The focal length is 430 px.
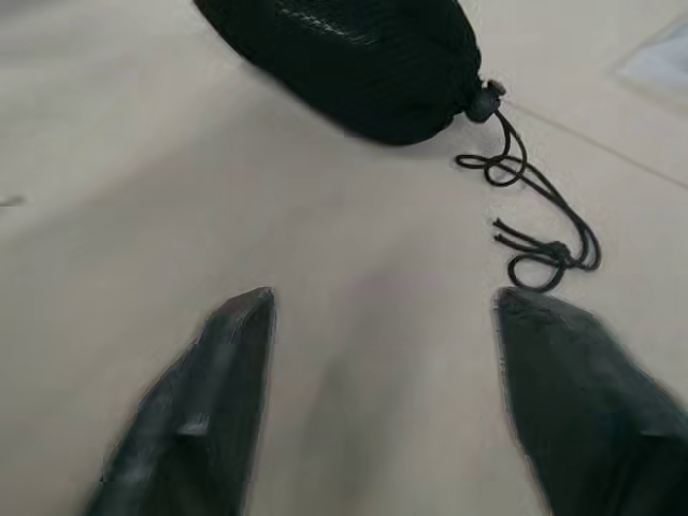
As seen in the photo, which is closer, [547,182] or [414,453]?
[414,453]

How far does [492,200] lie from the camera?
0.197 meters

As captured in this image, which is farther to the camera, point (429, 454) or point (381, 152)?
point (381, 152)

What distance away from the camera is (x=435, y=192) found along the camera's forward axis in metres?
0.197

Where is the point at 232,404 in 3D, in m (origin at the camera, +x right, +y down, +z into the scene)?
(-0.017, 0.024, 0.069)

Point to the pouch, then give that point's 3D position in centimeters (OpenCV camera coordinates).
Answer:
(344, 58), at (0.3, -8.9, 19.1)

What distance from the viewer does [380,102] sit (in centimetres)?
19.9

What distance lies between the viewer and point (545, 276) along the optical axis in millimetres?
175

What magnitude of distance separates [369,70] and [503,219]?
90 millimetres

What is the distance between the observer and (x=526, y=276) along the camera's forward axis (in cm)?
17.4

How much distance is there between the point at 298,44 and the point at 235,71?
51mm

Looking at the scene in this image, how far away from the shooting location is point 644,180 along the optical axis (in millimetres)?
214

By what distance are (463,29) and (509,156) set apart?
6.4cm

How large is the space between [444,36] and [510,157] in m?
0.068

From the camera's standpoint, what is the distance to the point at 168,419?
0.197ft

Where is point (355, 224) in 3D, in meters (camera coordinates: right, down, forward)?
(0.007, -0.014, 0.180)

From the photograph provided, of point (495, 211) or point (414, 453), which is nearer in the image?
point (414, 453)

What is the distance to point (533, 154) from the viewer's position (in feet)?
0.712
